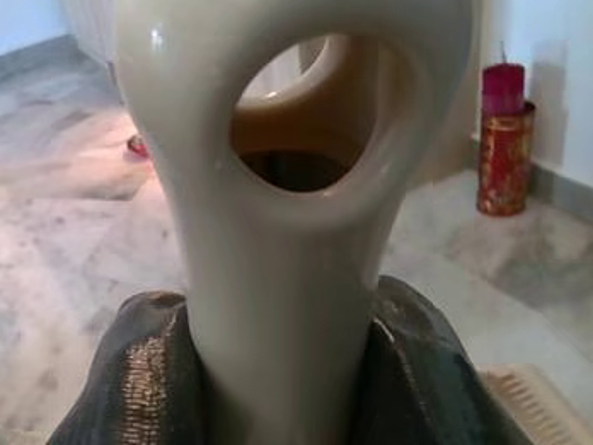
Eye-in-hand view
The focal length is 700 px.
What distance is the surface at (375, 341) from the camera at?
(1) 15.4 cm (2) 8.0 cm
2

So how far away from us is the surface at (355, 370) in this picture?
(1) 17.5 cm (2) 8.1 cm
2

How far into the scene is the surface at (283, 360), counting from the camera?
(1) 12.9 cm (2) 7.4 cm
2

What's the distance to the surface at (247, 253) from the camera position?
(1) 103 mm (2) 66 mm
2

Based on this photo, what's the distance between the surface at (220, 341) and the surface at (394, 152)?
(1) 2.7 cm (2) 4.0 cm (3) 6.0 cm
1

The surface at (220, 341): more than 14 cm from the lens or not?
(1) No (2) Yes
1

